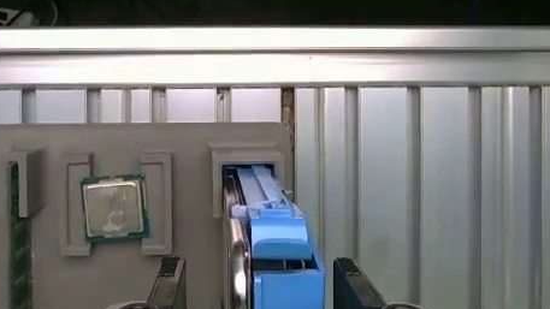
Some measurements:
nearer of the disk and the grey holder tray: the disk
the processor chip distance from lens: 27 cm
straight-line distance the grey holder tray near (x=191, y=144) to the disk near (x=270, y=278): 16 cm
